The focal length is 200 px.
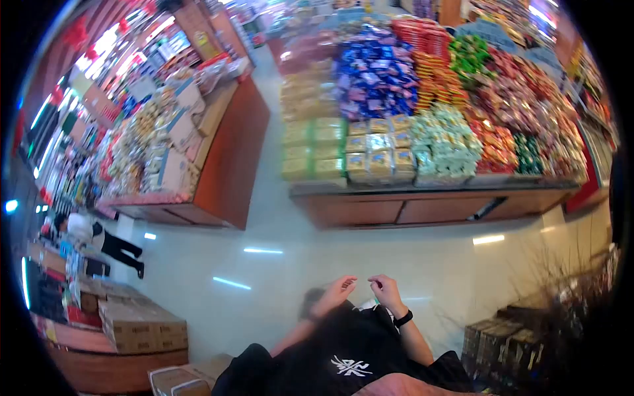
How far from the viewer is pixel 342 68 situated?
29.21 inches

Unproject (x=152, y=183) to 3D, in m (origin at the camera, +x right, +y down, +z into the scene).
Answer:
(-1.130, -0.105, 1.051)

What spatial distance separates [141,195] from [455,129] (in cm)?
208.2

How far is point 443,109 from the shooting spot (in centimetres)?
67.8

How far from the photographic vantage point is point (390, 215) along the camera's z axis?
48.59 inches

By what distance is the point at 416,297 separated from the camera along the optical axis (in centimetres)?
169.4

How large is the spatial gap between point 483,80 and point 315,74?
895 mm

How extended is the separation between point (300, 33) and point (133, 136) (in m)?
1.341

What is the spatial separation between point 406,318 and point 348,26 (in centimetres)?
130.2

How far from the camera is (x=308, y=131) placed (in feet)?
2.654

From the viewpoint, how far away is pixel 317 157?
80.2 centimetres

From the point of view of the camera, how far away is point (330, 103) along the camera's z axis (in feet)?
2.693

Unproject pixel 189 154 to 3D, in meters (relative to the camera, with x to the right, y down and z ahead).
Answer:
(-0.873, -0.299, 1.169)

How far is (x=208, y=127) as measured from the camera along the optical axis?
4.392 feet

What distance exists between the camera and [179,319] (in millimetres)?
1616

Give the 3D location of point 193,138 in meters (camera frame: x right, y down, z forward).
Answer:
(-0.865, -0.417, 1.186)
